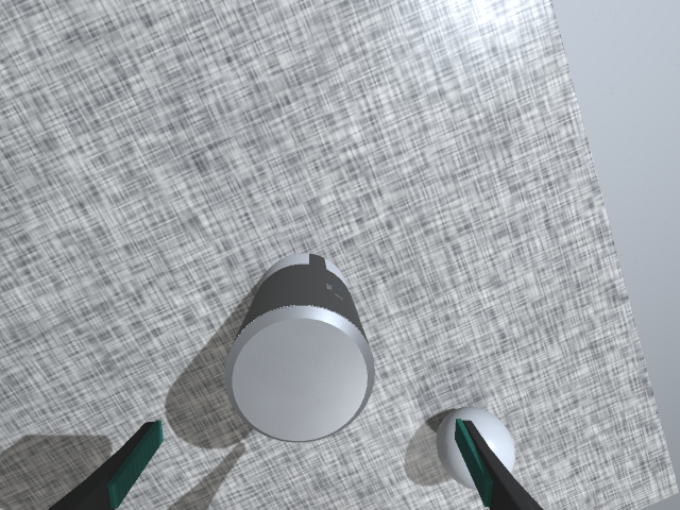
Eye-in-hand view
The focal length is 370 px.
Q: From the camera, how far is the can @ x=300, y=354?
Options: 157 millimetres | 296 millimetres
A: 157 millimetres
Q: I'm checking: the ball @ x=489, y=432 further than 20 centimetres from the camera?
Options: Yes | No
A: Yes
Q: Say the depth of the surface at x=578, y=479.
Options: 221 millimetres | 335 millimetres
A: 335 millimetres
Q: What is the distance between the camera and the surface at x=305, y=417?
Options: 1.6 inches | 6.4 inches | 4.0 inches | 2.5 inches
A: 6.4 inches
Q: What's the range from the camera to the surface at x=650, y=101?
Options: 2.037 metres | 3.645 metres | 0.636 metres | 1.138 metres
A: 1.138 metres
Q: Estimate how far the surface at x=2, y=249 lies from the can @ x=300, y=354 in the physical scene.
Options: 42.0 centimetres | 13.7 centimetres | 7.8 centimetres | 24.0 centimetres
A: 24.0 centimetres
